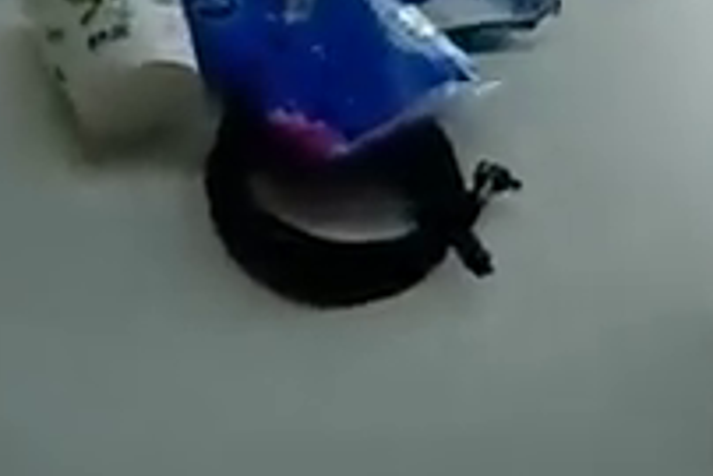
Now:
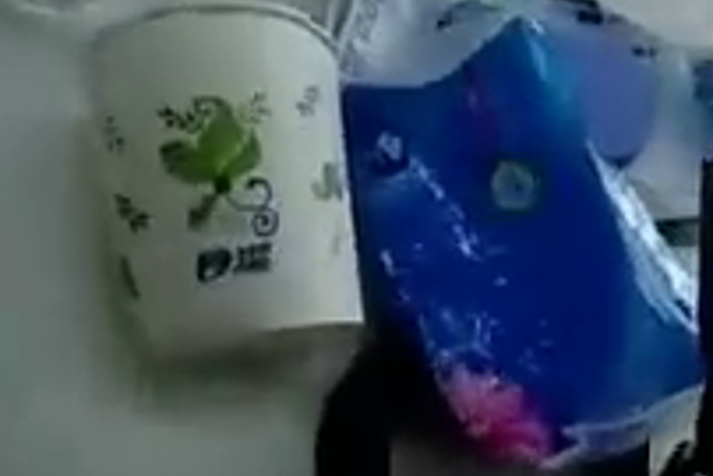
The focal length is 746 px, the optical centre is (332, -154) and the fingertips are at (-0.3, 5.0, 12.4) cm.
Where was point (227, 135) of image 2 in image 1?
out of view
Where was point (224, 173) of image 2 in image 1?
out of view
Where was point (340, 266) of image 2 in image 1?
[176, 37]
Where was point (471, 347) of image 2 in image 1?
[285, 96]
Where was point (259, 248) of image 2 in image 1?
[122, 26]
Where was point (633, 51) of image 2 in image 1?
out of view
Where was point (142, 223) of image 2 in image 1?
[59, 36]
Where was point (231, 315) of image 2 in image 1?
[113, 65]
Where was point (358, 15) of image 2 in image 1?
out of view
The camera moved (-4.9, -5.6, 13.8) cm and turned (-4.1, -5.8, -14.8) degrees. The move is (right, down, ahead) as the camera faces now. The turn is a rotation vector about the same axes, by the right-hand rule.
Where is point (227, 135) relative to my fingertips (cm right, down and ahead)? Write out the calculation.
Same point in image 1: out of view, so can't triangulate
Estimated depth ≈ 15.9 cm
Right of the camera ≈ -2.4 cm
Down from the camera ≈ 6.6 cm
Offset = (right, down, depth) − fingertips = (-2.4, 6.6, 15.9) − (-0.3, 5.0, 12.4) = (-2.1, 1.6, 3.5) cm
Between the fingers? no
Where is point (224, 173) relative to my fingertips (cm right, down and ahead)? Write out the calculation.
Same point in image 1: out of view, so can't triangulate
Estimated depth ≈ 15.3 cm
Right of the camera ≈ -2.4 cm
Down from the camera ≈ 7.3 cm
Offset = (right, down, depth) − fingertips = (-2.4, 7.3, 15.3) − (-0.3, 5.0, 12.4) = (-2.1, 2.3, 2.9) cm
Between the fingers? no
